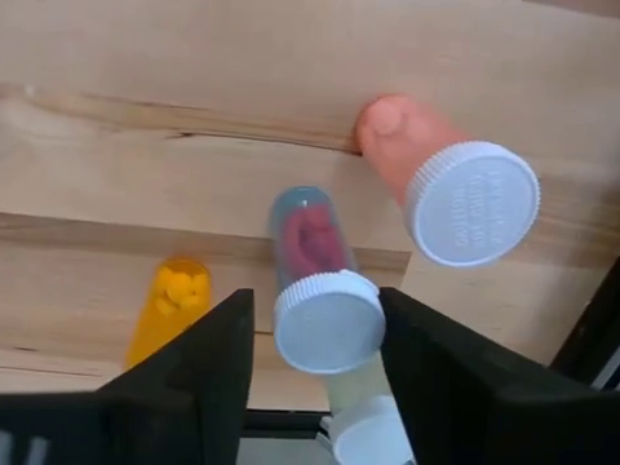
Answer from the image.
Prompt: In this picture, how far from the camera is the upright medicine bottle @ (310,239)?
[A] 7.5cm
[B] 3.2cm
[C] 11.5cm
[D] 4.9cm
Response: C

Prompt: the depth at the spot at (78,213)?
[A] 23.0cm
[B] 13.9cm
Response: B

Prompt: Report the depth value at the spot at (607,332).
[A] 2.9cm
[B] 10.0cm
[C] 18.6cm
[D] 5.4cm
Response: C

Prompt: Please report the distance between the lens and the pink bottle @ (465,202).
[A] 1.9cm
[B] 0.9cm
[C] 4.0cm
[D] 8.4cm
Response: D

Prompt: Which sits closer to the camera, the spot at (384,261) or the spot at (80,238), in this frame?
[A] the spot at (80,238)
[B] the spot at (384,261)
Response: A

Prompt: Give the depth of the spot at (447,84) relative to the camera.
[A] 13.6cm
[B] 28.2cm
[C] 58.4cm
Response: A

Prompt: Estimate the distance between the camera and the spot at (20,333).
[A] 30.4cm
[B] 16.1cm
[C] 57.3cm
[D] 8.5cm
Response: B

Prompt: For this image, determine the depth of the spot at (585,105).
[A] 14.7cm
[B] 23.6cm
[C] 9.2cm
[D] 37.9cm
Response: A

